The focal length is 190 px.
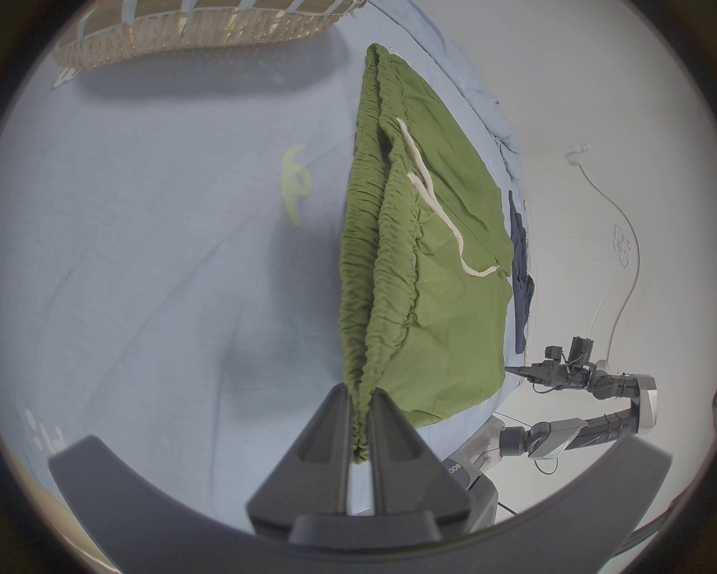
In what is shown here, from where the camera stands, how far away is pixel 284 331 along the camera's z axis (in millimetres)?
104

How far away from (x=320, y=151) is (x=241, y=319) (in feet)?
0.391

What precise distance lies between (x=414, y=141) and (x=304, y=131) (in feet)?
0.316

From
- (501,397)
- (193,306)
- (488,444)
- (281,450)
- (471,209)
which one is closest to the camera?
(193,306)

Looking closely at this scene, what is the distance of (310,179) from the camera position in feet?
0.371

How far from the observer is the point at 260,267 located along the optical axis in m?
0.096

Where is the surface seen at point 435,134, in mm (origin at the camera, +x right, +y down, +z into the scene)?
(78, -157, 159)

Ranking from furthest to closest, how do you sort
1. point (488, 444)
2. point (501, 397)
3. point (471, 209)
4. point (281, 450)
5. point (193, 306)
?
point (501, 397), point (488, 444), point (471, 209), point (281, 450), point (193, 306)

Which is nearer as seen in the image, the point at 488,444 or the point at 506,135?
the point at 488,444

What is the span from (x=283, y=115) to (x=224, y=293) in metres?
0.121

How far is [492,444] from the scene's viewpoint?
343 mm

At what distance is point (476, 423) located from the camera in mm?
326

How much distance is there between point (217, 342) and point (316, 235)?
0.082 meters

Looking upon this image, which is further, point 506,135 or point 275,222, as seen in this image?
point 506,135

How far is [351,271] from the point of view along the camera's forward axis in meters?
0.111

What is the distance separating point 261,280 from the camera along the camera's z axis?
0.096 meters

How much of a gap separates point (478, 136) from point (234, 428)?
2.324 feet

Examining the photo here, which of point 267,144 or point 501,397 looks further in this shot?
point 501,397

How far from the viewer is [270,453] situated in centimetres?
9.0

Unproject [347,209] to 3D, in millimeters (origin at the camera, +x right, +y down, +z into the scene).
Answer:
(-8, -51, 122)

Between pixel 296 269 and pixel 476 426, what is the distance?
1.591 feet

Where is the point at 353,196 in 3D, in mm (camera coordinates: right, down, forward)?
(-4, -61, 123)

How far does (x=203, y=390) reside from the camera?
7.4 centimetres
